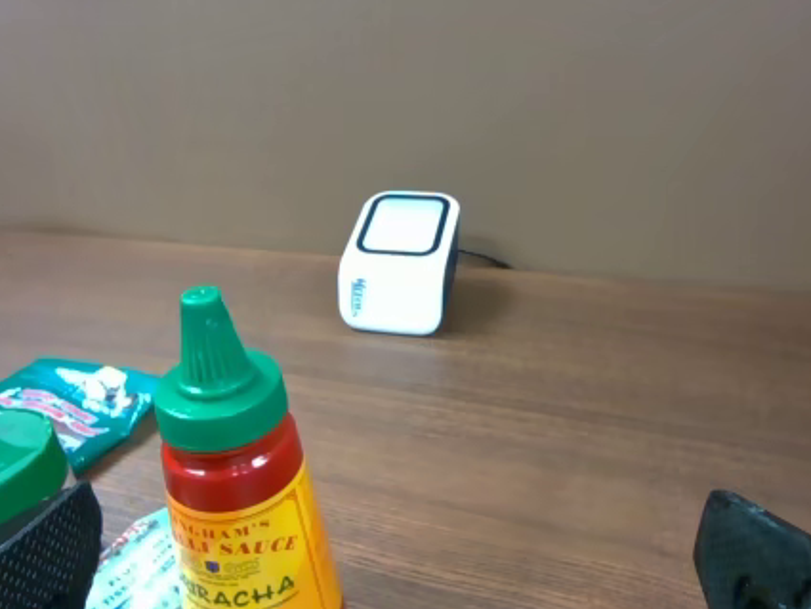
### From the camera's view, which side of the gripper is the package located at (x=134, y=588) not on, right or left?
Right

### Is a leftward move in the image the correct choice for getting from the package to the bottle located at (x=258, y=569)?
No

